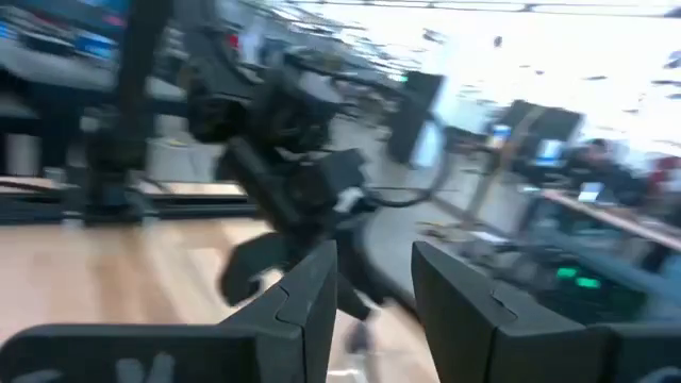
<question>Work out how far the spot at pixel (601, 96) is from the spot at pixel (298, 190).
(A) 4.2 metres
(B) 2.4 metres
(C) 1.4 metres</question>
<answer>A</answer>
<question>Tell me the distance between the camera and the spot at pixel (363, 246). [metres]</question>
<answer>0.3 metres</answer>
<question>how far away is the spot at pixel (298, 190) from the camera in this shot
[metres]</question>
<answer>0.3 metres</answer>
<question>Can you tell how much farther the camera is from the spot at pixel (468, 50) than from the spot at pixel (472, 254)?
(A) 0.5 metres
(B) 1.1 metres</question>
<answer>B</answer>
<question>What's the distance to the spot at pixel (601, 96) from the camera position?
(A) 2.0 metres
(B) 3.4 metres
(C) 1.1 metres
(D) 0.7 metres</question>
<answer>B</answer>
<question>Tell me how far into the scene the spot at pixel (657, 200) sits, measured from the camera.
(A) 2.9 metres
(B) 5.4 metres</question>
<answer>A</answer>
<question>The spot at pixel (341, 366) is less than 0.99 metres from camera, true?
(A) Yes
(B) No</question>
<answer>A</answer>
